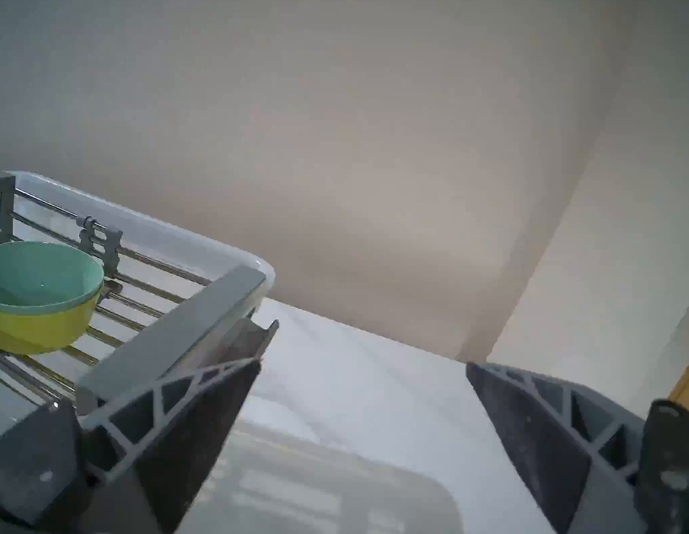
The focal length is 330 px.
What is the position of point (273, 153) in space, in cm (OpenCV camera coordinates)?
(-21.4, -33.8, 97.4)

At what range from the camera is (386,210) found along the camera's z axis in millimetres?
1017

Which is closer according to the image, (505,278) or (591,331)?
(591,331)

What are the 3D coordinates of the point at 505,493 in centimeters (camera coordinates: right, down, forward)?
(25.0, 35.8, 44.9)

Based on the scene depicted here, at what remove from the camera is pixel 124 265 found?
0.718 meters

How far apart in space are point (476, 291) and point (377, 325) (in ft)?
1.190

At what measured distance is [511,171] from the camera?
96.5 centimetres

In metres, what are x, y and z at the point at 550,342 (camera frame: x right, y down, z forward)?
(0.600, 0.221, 0.880)

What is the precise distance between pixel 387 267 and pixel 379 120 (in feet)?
1.476

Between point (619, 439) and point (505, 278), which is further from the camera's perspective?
point (505, 278)

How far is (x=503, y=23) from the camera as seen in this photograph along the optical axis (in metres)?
0.829

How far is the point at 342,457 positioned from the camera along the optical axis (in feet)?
1.450

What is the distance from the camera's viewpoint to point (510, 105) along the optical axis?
2.966ft

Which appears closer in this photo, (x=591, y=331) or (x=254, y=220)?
(x=591, y=331)

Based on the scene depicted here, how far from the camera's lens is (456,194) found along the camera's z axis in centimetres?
99.4

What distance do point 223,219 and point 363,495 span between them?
34.82 inches

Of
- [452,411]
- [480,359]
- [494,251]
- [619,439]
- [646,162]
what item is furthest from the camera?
[480,359]

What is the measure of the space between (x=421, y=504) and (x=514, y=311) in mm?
867

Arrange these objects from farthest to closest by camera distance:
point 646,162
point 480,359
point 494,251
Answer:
point 480,359 → point 494,251 → point 646,162

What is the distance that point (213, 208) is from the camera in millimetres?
1029

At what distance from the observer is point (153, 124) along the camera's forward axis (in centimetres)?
95.2

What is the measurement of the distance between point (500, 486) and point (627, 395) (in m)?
0.401

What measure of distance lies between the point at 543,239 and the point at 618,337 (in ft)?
1.470
